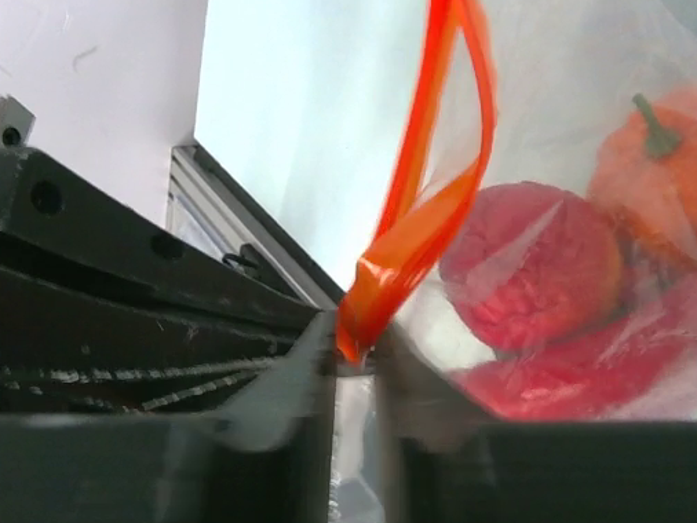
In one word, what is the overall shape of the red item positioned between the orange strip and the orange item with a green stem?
Round
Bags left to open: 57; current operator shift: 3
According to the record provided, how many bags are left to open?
There are 57 bags left to open.
What's the range from the camera to the point at column 668, row 68? Give it in centimetres.
26.6 centimeters
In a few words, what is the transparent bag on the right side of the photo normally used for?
Holding and storing items
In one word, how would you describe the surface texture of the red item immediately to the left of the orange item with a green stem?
Wrinkled
